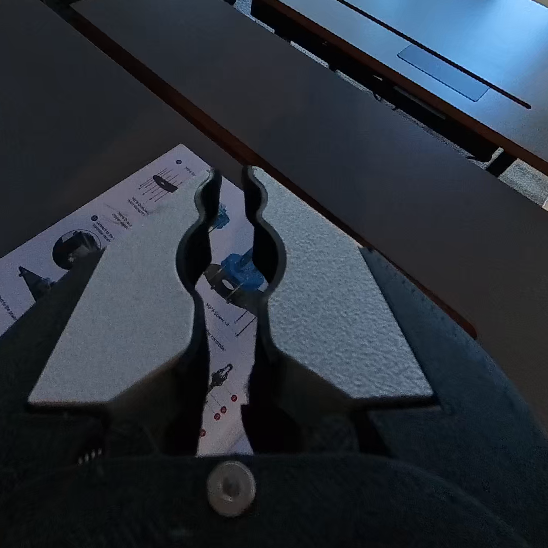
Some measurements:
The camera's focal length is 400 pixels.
Q1. Next: depth of the spot at (91, 26) minus depth of the spot at (52, 182). Use a full sentence.
A1. The spot at (91, 26) sits deeper in the scene than the spot at (52, 182), by 9.3 centimeters.

Q2. Next: depth of the spot at (460, 135) minus depth of the spot at (218, 158). Use a full sentence.
A2. The spot at (460, 135) sits deeper in the scene than the spot at (218, 158), by 79.6 centimeters.

Q3. Next: depth of the spot at (329, 98) minus depth of the spot at (510, 338). Use a full sentence.
A3. The spot at (329, 98) sits deeper in the scene than the spot at (510, 338), by 8.2 centimeters.

